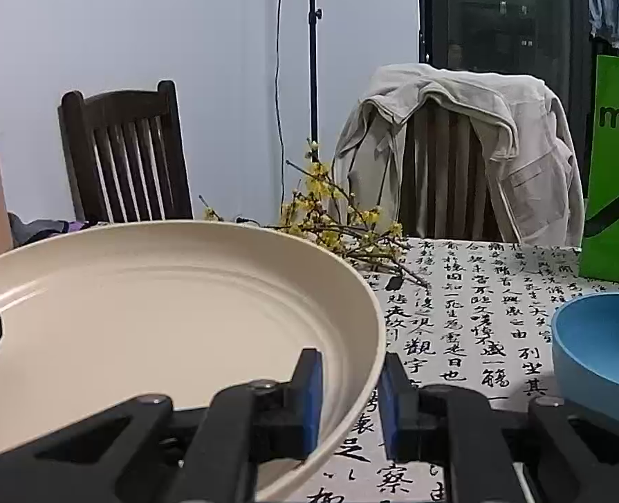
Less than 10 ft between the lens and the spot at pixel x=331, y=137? Yes
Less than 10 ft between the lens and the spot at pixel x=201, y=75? Yes
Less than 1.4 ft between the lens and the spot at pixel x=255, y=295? Yes
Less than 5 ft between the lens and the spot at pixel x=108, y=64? Yes
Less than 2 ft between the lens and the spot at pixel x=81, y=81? No
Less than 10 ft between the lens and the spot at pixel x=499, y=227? Yes
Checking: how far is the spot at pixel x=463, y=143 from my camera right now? I'd estimate 4 ft.
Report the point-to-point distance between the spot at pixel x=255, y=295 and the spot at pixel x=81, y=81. Somewhere around 3 ft.
